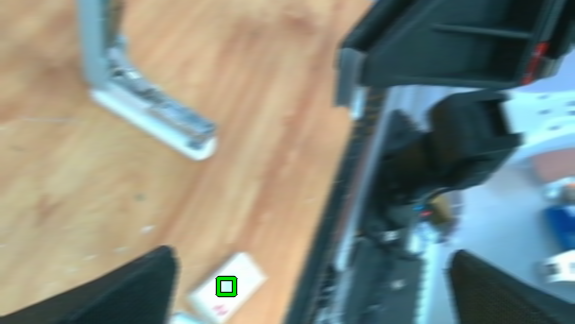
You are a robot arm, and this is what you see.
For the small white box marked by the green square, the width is 3.3 centimeters.
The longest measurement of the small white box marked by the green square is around 5.9 centimeters.
